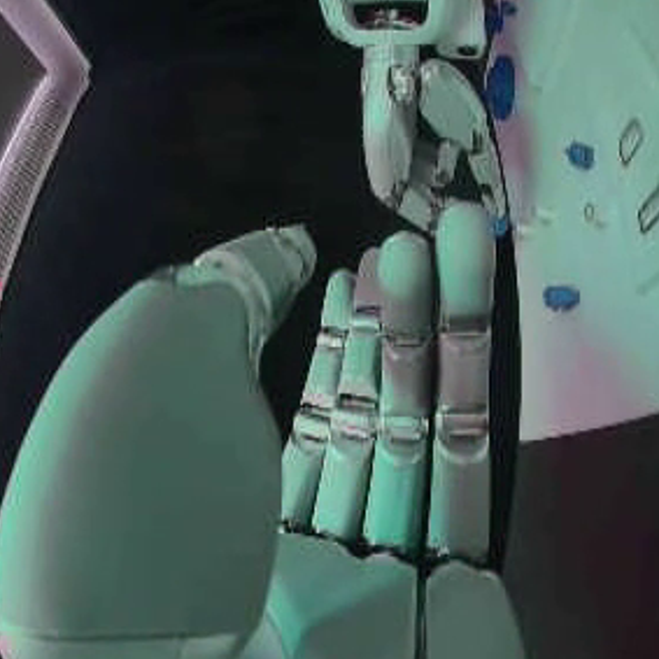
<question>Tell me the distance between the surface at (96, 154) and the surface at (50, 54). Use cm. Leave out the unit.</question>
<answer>75.4</answer>
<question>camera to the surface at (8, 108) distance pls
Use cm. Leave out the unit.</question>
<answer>77.9</answer>
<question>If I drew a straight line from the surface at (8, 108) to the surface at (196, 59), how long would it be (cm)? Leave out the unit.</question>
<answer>93.4</answer>
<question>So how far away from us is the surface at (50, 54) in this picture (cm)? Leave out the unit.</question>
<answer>93.1</answer>
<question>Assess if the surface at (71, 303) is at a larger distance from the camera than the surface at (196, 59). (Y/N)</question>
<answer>N</answer>
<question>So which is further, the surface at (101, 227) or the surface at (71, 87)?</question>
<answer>surface at (71, 87)</answer>
